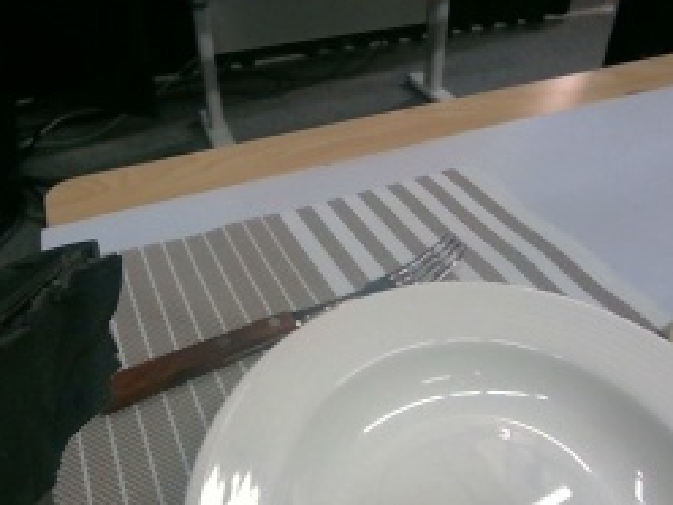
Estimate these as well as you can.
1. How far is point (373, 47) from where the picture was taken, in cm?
It's about 228.3 centimetres away.
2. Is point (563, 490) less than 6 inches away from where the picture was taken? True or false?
false
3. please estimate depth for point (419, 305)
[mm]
Close to 270 millimetres.
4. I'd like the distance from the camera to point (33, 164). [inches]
Point (33, 164) sits about 64.6 inches away.
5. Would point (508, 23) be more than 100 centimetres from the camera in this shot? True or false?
true
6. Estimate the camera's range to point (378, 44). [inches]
It's 89.3 inches away.
